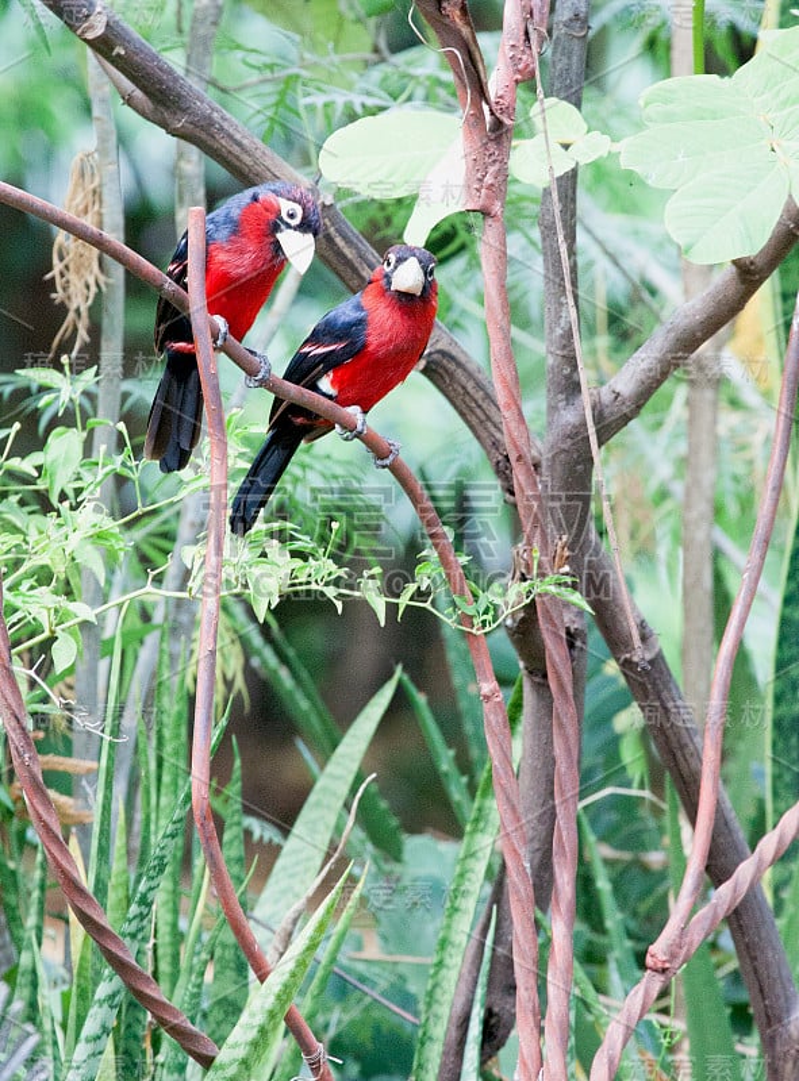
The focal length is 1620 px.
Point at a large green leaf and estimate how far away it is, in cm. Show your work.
Location: (388, 152)
Opposite edges: (322, 172), (458, 129)
Size in pixels = √((458 - 322)² + (172 - 129)²) = 143 px
Real size ≈ 8.3 cm
Depth = focal length · real size / size in pixels = 1620 · 8.3 / 143 = 94.0 cm
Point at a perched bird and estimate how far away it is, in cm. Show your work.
Location: (231, 299)
Opposite edges: (145, 456), (283, 185)
Size in pixels = √((283 - 145)² + (456 - 185)²) = 304 px
Real size ≈ 18.7 cm
Depth = focal length · real size / size in pixels = 1620 · 18.7 / 304 = 99.7 cm
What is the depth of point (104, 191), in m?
1.088
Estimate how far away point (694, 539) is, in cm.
139.0
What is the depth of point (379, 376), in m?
1.100
